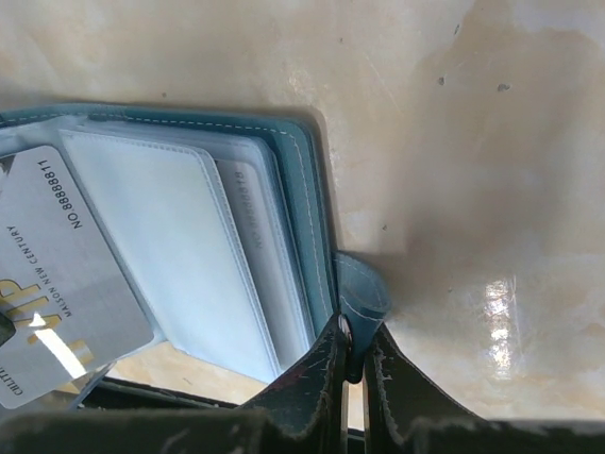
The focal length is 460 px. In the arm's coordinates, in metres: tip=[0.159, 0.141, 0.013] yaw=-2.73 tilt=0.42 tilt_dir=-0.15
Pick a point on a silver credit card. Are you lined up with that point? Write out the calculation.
Silver credit card: pixel (48, 266)
Where the gripper would land: (362, 313)
Offset right in the image ≈ -0.101 m
Offset up in the image ≈ 0.011 m
Image right, in the arm's axes = (cos(yaw), sin(yaw)) = (cos(-2.73), sin(-2.73)) = (-0.916, -0.400)
Image up, in the arm's axes = (-sin(yaw), cos(yaw)) = (0.400, -0.916)
Move = offset right * image right + offset up * image up = -0.101 * (-0.916, -0.400) + 0.011 * (0.400, -0.916) = (0.097, 0.030) m
Goal = tip + move = (0.159, 0.141) + (0.097, 0.030) = (0.256, 0.171) m
Distance to move = sqrt(0.097^2 + 0.030^2) = 0.102 m
Lined up (within 0.02 m)? 0.102 >= 0.02, so no
